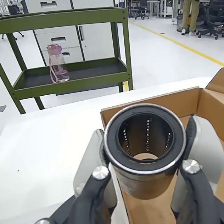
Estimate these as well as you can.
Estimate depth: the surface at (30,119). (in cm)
The surface at (30,119) has a depth from the camera of 47.5 cm.
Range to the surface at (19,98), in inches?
The distance from the camera to the surface at (19,98) is 40.3 in.
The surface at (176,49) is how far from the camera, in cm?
In this image, the depth of the surface at (176,49) is roughly 291.3 cm.
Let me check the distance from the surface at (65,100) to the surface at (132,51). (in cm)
Taking depth into account, the surface at (65,100) and the surface at (132,51) are 168.9 cm apart.
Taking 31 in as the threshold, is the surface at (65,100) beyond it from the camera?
yes
